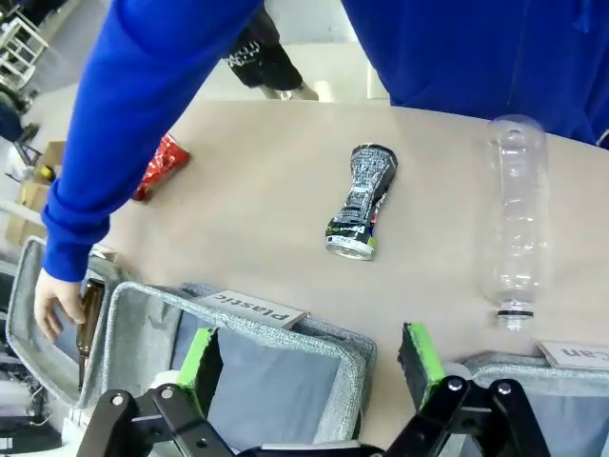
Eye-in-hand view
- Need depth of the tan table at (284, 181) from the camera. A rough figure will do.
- 463 mm.
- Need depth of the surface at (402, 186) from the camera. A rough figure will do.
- 413 mm.
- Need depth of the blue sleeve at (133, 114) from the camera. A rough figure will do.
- 240 mm.
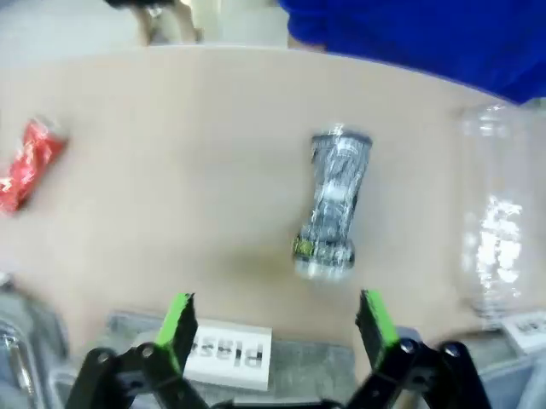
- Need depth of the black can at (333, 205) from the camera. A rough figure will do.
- 253 mm.
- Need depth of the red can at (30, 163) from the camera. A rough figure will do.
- 261 mm.
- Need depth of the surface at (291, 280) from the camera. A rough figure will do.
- 300 mm.
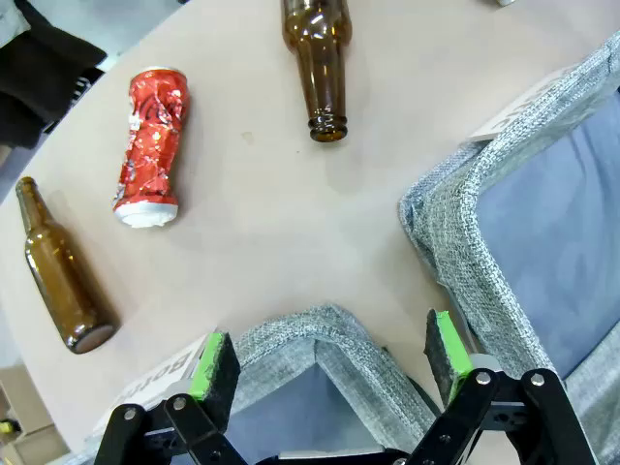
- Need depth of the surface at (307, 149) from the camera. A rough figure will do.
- 261 mm.
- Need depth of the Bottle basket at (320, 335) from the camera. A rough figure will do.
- 176 mm.
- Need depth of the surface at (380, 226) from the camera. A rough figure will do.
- 248 mm.
